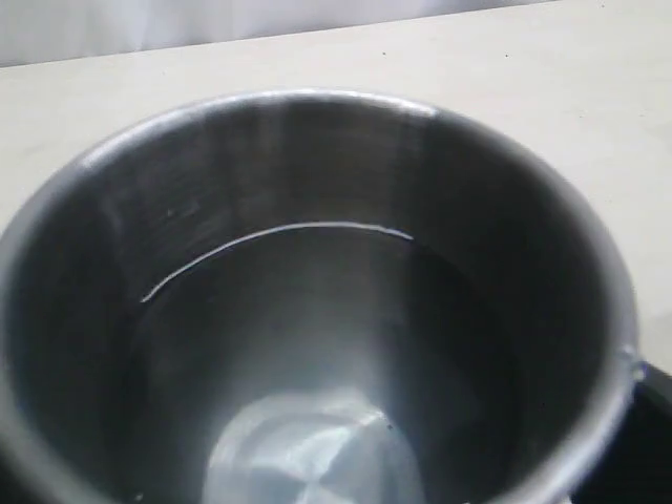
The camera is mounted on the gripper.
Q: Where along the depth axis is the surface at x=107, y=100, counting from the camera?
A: about 35.6 cm
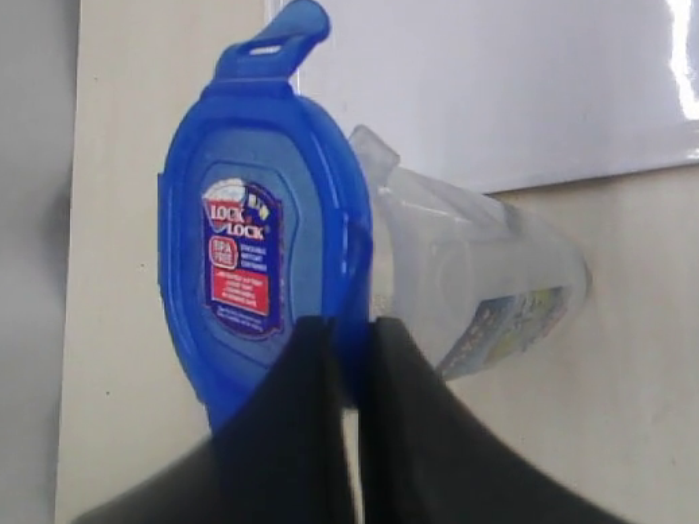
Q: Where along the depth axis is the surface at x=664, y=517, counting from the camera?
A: about 27.2 cm
